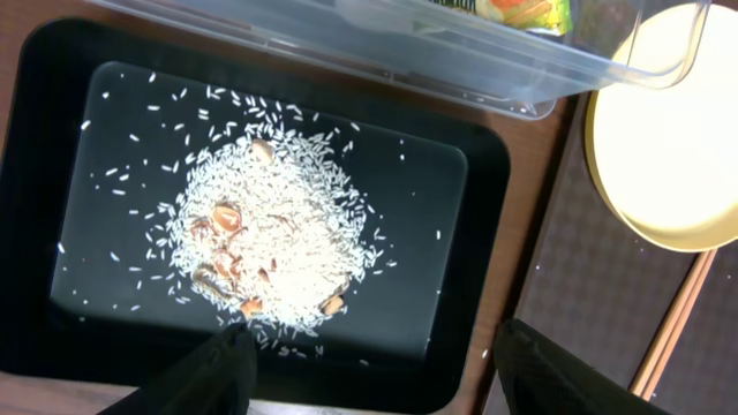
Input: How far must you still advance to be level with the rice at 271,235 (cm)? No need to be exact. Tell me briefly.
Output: Roughly 14 cm ahead of the tips.
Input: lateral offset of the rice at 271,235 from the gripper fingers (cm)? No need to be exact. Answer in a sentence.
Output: My estimate is 7 cm left.
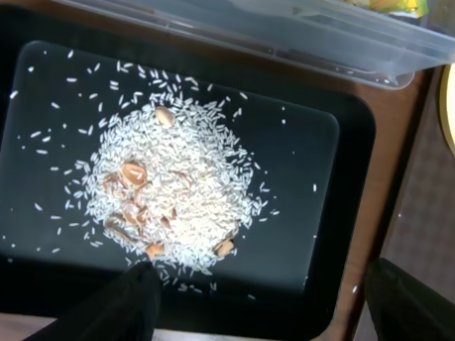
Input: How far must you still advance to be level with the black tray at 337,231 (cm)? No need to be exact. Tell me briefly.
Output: Roughly 14 cm ahead of the tips.
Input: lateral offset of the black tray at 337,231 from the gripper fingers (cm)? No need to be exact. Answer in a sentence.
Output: My estimate is 6 cm right.
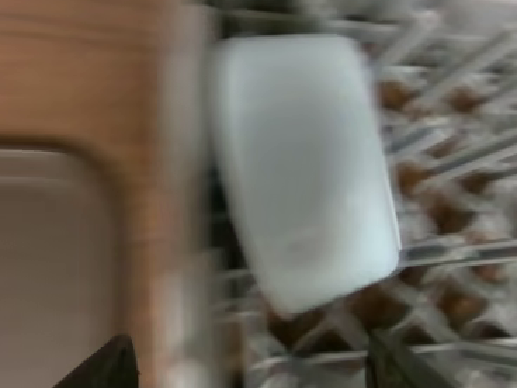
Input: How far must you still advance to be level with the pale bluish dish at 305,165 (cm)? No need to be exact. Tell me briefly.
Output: Roughly 9 cm ahead of the tips.
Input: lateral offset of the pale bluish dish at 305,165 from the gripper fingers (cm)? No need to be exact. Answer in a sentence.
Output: My estimate is 2 cm right.
